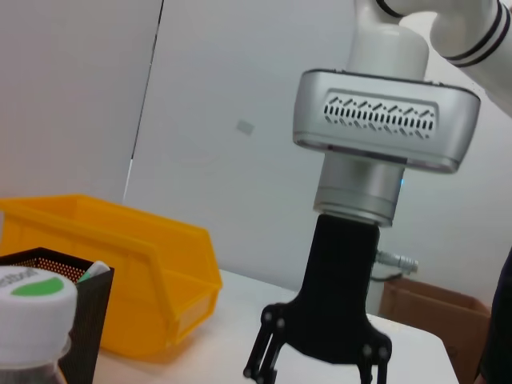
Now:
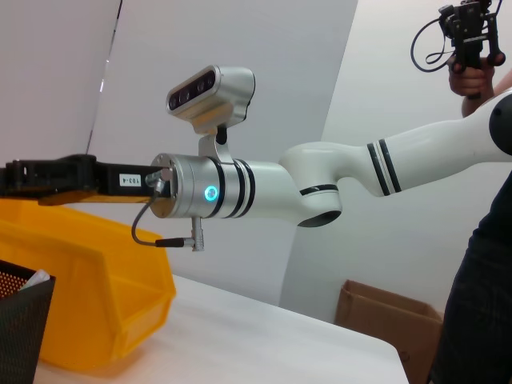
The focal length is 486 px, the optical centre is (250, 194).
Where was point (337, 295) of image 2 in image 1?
[380, 290]
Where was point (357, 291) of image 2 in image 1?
[401, 286]
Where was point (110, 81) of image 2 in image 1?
[154, 83]
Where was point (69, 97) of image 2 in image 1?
[116, 100]
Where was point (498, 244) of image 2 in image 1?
out of view
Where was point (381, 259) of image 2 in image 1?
[425, 253]
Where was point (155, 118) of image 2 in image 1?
[197, 117]
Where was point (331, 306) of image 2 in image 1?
[375, 300]
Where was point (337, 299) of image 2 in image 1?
[380, 294]
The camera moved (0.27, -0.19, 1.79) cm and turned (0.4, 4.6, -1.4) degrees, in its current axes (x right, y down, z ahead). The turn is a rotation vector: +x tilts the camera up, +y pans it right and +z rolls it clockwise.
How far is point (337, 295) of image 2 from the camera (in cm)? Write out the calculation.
Match in image 1: (380, 290)
Lens distortion: small
Corrected for the turn = (380, 290) rotated by (-0.4, -4.6, 1.4) degrees = (337, 294)
Disparity in y = 294 - 295 = -1 px, too small to triangulate
Estimated depth ≈ 265.2 cm
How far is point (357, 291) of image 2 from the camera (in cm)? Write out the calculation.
Match in image 1: (401, 286)
Lens distortion: small
Corrected for the turn = (401, 286) rotated by (-0.4, -4.6, 1.4) degrees = (357, 291)
Disparity in x = 357 - 357 = 0 px, too small to triangulate
Estimated depth ≈ 262.3 cm
